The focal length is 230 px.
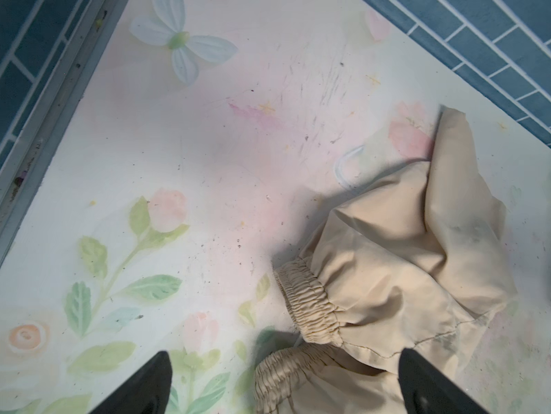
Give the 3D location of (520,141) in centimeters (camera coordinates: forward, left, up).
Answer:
(52.2, -56.1, 13.9)

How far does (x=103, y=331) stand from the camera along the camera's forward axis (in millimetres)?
232

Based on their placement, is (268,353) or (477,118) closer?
(268,353)

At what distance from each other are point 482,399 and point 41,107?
2.572ft

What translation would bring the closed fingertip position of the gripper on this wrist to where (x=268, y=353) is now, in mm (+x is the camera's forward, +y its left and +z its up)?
(187, 12, -112)

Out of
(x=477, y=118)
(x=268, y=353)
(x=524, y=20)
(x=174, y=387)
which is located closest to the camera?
(x=174, y=387)

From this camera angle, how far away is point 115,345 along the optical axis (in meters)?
0.233

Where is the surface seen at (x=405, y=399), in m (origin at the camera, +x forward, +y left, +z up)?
(0.079, -0.048, -0.067)

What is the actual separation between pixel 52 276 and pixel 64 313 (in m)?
0.035

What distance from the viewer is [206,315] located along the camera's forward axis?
263mm

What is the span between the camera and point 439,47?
17.52 inches

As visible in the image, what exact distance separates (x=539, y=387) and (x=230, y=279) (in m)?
0.683

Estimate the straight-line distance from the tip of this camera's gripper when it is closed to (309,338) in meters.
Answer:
0.164

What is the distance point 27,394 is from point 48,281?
0.095 meters

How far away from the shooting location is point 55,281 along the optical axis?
228 millimetres

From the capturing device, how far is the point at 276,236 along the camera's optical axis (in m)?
0.303

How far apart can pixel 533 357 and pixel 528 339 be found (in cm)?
3.8

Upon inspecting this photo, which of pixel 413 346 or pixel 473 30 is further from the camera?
pixel 473 30

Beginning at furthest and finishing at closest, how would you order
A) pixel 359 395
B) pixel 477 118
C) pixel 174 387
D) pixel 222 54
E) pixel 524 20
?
1. pixel 477 118
2. pixel 524 20
3. pixel 222 54
4. pixel 174 387
5. pixel 359 395

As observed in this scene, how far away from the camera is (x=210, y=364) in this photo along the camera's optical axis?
0.841 ft

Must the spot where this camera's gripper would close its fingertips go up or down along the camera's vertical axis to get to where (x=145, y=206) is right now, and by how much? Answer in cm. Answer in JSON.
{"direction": "up", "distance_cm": 5.8}

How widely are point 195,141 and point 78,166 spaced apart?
11.8cm

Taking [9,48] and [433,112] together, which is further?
[433,112]

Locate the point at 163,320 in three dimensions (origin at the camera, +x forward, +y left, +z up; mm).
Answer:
(249, 121, -116)

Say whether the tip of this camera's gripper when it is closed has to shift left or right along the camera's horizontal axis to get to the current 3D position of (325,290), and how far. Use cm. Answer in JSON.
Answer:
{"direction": "right", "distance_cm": 4.9}

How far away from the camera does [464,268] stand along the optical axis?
12.05 inches

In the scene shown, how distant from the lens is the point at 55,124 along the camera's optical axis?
25.2 cm
